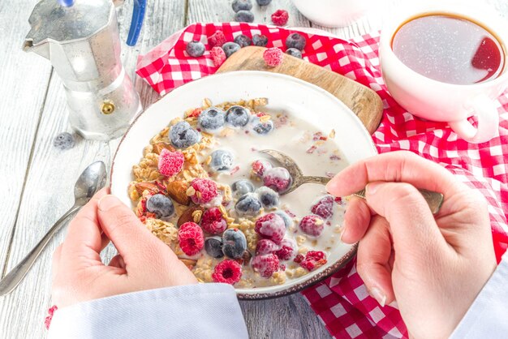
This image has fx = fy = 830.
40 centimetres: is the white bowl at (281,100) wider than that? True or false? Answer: false
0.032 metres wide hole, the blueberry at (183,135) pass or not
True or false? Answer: true
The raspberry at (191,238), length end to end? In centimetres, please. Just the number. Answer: 2.1
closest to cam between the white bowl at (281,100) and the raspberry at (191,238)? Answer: raspberry
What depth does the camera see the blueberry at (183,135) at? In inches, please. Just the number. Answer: 23.0
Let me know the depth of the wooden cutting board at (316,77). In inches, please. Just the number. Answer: 25.3
